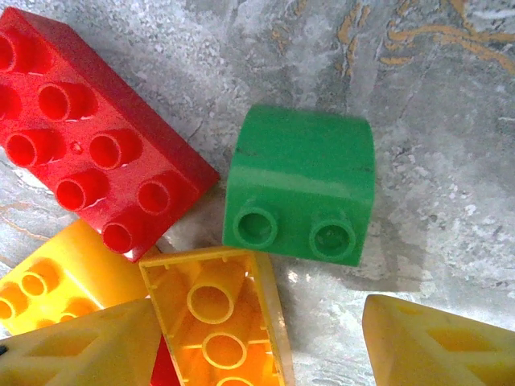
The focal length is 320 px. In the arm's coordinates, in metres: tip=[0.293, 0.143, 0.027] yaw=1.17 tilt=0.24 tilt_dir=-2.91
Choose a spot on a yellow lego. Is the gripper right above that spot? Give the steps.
Yellow lego: at (215, 297)
Going straight down, the gripper lands at: (262, 312)
Error right in the image: about -0.013 m
Error up in the image: about 0.007 m
Image right, in the arm's axes = (cos(yaw), sin(yaw)) = (cos(1.17), sin(1.17)) = (0.390, 0.921)
Image up, in the arm's axes = (-sin(yaw), cos(yaw)) = (-0.921, 0.390)
Move = error right * image right + error up * image up = -0.013 * (0.390, 0.921) + 0.007 * (-0.921, 0.390) = (-0.012, -0.009) m
New position = tip + move = (0.293, 0.143) + (-0.012, -0.009) = (0.281, 0.134) m
Distance to move = sqrt((-0.012)^2 + (-0.009)^2) = 0.015 m
Lined up (within 0.02 m)? 0.015 < 0.02, so yes
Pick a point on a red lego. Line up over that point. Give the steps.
Red lego: at (115, 165)
Going straight down, the gripper lands at: (262, 312)
Error right in the image: about -0.034 m
Error up in the image: about 0.045 m
Image right, in the arm's axes = (cos(yaw), sin(yaw)) = (cos(1.17), sin(1.17)) = (0.390, 0.921)
Image up, in the arm's axes = (-sin(yaw), cos(yaw)) = (-0.921, 0.390)
Move = error right * image right + error up * image up = -0.034 * (0.390, 0.921) + 0.045 * (-0.921, 0.390) = (-0.055, -0.014) m
New position = tip + move = (0.293, 0.143) + (-0.055, -0.014) = (0.238, 0.129) m
Distance to move = sqrt((-0.055)^2 + (-0.014)^2) = 0.057 m
Lined up before moving (within 0.02 m)? 0.057 >= 0.02, so no
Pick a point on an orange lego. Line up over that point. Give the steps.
Orange lego: at (72, 277)
Going straight down, the gripper lands at: (262, 312)
Error right in the image: about -0.056 m
Error up in the image: about 0.010 m
Image right, in the arm's axes = (cos(yaw), sin(yaw)) = (cos(1.17), sin(1.17)) = (0.390, 0.921)
Image up, in the arm's axes = (-sin(yaw), cos(yaw)) = (-0.921, 0.390)
Move = error right * image right + error up * image up = -0.056 * (0.390, 0.921) + 0.010 * (-0.921, 0.390) = (-0.031, -0.048) m
New position = tip + move = (0.293, 0.143) + (-0.031, -0.048) = (0.262, 0.095) m
Distance to move = sqrt((-0.031)^2 + (-0.048)^2) = 0.057 m
Lined up before moving (within 0.02 m)? 0.057 >= 0.02, so no
